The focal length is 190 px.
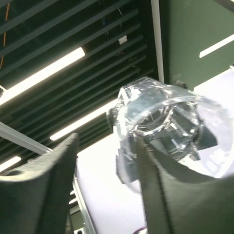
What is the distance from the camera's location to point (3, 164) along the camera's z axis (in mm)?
2564

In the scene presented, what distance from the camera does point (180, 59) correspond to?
2.135 m

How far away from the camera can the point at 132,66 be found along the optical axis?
2267 mm

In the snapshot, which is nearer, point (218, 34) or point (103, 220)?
point (103, 220)

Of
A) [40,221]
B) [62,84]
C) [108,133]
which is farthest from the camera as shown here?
[108,133]

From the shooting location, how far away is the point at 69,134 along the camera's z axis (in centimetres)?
272.4

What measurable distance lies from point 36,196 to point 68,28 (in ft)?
5.650

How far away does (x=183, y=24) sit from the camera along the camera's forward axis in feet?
5.762

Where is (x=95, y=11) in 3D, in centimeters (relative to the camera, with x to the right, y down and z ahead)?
(-17.8, -88.0, 157.6)

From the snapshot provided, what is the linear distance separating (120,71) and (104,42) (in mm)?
429

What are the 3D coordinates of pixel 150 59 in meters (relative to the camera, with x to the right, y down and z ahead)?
(0.388, -0.669, 2.241)

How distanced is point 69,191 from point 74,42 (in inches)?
71.54

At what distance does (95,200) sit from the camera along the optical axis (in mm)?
917

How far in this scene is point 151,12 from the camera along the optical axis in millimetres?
1680

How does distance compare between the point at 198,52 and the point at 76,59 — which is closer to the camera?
the point at 76,59

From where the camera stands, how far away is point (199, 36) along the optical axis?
5.859ft

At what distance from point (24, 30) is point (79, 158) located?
1.121 metres
